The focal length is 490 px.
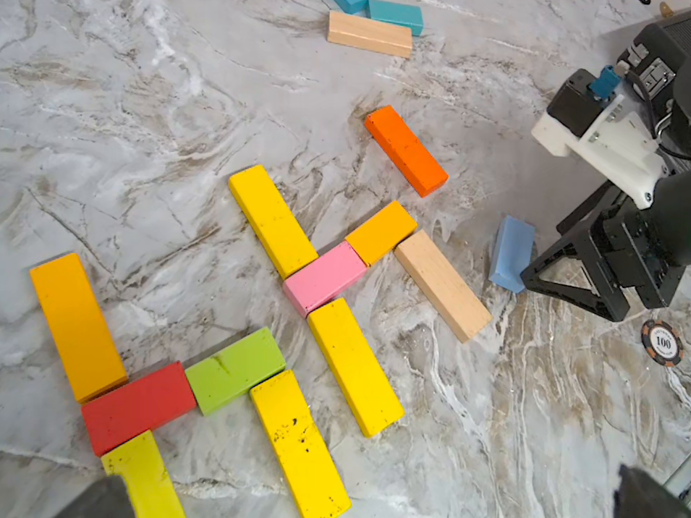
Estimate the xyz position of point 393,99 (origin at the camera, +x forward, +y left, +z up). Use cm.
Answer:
(47.1, -4.9, 14.8)

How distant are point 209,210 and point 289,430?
166mm

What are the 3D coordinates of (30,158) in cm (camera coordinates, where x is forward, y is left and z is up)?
(37.3, 23.3, 7.2)

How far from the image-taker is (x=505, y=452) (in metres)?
0.361

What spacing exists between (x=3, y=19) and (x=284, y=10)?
24.2 cm

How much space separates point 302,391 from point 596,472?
0.753ft

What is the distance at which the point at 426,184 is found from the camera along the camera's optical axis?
424 mm

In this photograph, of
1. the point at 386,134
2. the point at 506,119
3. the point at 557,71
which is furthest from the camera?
the point at 557,71

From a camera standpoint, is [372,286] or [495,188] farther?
[495,188]

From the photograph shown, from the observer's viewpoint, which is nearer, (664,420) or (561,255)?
(561,255)

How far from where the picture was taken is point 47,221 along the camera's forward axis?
0.358 m

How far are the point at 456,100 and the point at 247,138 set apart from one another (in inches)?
8.63

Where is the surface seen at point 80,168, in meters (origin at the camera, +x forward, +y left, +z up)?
(0.378, 0.200, 0.066)

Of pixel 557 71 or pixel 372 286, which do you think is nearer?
pixel 372 286

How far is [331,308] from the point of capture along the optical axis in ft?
1.181

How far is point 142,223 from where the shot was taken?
0.371 m

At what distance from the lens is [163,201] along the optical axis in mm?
381

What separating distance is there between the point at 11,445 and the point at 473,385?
0.989 feet

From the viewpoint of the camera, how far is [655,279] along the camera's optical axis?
30.3cm

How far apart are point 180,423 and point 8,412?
0.098 m

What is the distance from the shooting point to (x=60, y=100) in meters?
0.396

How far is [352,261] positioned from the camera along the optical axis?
0.377 metres

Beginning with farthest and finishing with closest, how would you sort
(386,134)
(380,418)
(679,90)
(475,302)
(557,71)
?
(557,71) → (386,134) → (475,302) → (380,418) → (679,90)
